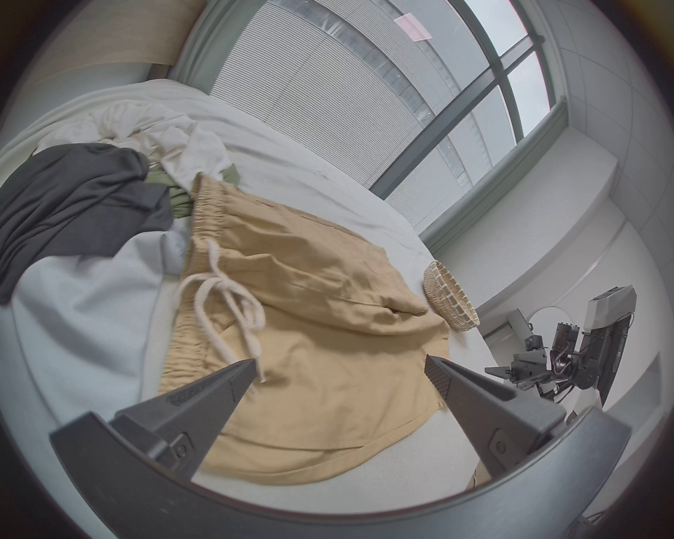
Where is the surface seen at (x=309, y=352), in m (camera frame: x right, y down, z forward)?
(-0.029, 0.089, 0.184)

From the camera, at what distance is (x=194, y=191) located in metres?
0.189

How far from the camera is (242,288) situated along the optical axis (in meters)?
0.149

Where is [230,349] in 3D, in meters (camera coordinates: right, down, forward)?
(-0.081, 0.062, 0.121)

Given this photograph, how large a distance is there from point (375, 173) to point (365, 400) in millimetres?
1463

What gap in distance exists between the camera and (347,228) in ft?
1.519

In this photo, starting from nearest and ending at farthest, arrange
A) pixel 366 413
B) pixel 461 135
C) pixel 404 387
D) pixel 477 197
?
pixel 366 413, pixel 404 387, pixel 461 135, pixel 477 197

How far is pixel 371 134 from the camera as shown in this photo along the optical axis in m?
1.062

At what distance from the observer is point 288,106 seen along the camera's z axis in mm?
816

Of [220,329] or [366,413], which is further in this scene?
[366,413]

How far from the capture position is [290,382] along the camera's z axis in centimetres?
14.9

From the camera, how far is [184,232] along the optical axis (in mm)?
156

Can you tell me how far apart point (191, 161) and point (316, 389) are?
336 mm

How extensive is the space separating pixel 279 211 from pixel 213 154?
0.500 ft

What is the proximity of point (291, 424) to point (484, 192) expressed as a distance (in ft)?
6.982

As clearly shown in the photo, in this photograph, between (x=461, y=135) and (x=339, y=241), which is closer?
(x=339, y=241)

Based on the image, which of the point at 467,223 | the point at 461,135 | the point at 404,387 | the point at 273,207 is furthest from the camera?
the point at 467,223

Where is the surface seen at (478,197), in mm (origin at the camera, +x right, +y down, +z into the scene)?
(1383, -696, 1404)

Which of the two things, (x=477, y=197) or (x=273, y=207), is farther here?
(x=477, y=197)

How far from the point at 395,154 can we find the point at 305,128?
2.280 ft

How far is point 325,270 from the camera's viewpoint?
0.197 metres

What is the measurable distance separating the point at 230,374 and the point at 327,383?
134 millimetres

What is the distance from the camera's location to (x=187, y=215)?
0.602 ft
